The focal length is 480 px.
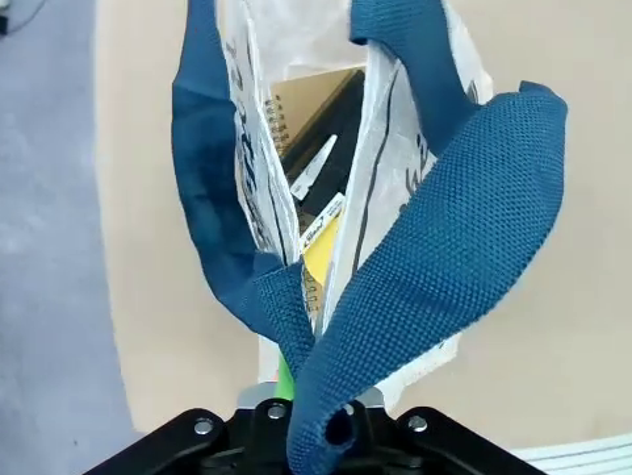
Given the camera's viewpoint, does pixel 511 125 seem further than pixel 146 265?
No

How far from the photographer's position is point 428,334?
0.290 ft

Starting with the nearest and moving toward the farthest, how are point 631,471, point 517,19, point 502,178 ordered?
point 502,178 < point 517,19 < point 631,471

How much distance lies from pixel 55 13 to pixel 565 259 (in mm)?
1516

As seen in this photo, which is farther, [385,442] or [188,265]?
[188,265]

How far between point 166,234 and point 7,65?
130.9cm

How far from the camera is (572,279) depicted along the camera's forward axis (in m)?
0.46

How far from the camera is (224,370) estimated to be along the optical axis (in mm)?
517

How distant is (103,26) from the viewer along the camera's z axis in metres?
0.43

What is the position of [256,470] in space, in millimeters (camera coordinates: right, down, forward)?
(-12, 46, 86)

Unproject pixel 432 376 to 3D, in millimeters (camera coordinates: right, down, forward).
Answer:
(128, 154, 499)

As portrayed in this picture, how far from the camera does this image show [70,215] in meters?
1.39

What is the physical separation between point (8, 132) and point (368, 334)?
1665 millimetres

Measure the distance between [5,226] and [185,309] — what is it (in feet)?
4.34

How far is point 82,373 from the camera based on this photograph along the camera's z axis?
5.011 ft

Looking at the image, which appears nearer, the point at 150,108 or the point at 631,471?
the point at 150,108

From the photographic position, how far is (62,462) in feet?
5.45

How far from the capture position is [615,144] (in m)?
0.42

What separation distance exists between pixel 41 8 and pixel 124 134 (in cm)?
120.1

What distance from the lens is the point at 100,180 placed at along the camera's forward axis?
18.54 inches

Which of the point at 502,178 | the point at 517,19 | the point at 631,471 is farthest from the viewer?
the point at 631,471

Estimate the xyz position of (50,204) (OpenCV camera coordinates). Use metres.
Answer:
(-0.864, -0.098, 1.387)
